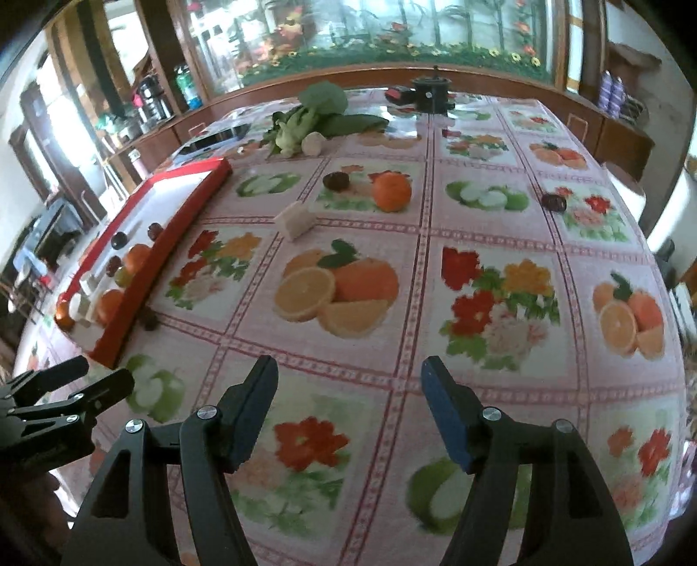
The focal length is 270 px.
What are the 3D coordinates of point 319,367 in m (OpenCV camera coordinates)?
(-0.016, 0.047, 0.156)

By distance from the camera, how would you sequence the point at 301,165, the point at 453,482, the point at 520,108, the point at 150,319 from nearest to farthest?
1. the point at 453,482
2. the point at 150,319
3. the point at 301,165
4. the point at 520,108

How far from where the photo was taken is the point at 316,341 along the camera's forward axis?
167 millimetres

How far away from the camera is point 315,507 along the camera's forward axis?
0.353 feet

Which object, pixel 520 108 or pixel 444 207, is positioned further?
pixel 520 108

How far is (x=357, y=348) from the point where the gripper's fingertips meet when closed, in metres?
0.032

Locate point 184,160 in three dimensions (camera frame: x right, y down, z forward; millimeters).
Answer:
(-334, -266, 430)

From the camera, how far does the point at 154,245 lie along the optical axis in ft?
0.706

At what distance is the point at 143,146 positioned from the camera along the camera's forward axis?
112.7 centimetres

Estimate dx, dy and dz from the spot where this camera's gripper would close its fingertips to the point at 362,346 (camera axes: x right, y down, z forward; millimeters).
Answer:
(9, -2, 31)

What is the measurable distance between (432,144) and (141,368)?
398mm

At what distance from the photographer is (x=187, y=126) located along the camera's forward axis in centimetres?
110.3

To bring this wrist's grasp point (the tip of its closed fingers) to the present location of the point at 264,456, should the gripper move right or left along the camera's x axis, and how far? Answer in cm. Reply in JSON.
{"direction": "left", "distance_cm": 4.8}

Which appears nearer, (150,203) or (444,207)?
(444,207)

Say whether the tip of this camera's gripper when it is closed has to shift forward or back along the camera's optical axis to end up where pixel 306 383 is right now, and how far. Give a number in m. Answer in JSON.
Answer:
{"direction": "forward", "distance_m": 0.023}

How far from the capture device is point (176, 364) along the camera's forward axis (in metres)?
0.170

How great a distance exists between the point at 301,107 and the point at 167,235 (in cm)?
28.3

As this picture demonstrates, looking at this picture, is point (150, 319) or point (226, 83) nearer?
point (150, 319)

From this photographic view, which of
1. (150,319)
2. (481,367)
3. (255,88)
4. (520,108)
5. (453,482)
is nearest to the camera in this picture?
(453,482)

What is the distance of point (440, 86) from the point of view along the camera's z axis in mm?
321

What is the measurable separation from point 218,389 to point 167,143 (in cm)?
164.8

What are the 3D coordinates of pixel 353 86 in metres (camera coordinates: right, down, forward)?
(0.034, -0.916, 0.952)

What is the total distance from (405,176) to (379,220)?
0.076 meters

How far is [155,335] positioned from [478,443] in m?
0.241

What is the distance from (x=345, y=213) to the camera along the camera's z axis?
0.232 m

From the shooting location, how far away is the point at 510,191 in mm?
221

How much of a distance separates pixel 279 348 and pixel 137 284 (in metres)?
0.165
